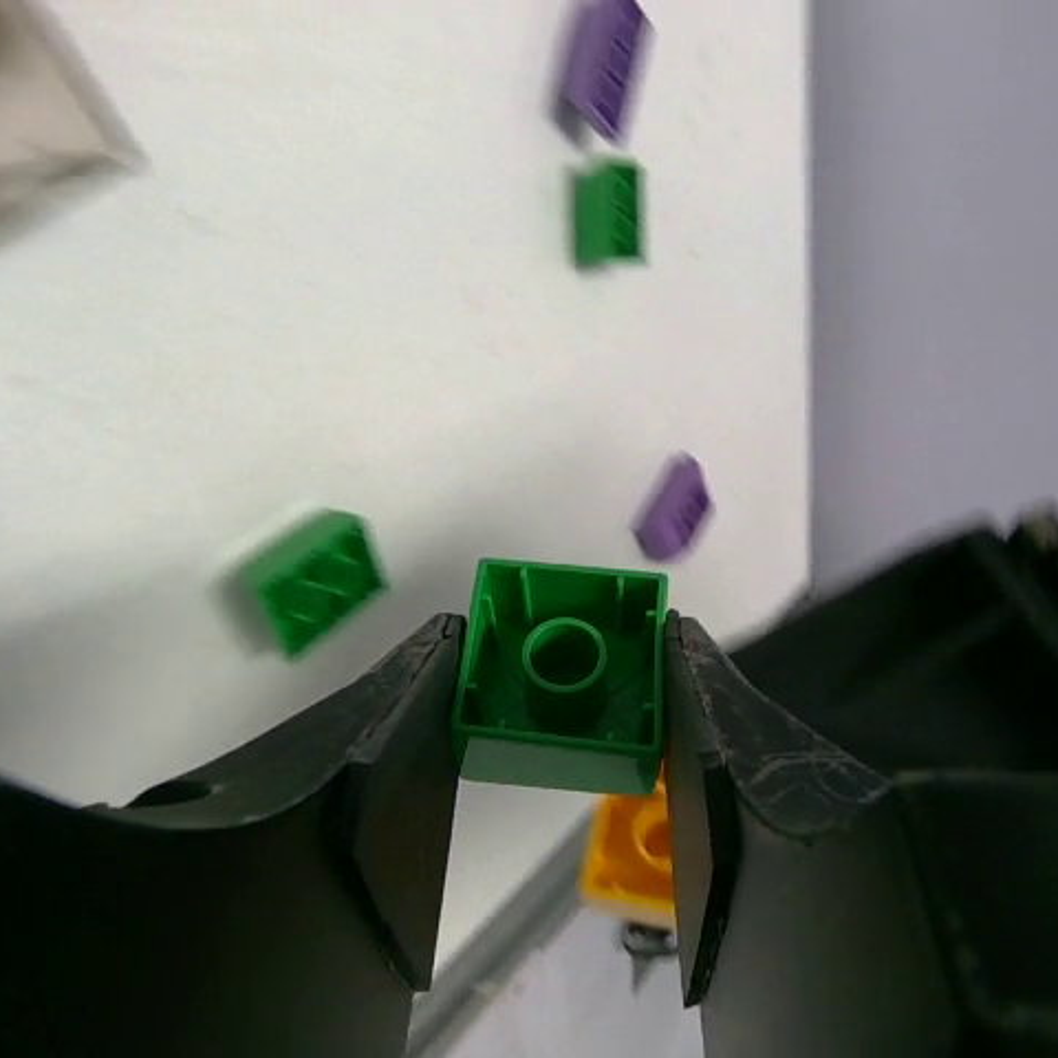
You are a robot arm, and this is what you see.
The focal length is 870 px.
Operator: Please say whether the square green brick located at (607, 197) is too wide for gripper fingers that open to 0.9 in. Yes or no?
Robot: Yes
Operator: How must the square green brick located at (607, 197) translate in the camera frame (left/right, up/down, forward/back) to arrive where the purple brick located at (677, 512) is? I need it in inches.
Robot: Right: 1.7 in, down: 5.7 in, forward: 4.1 in
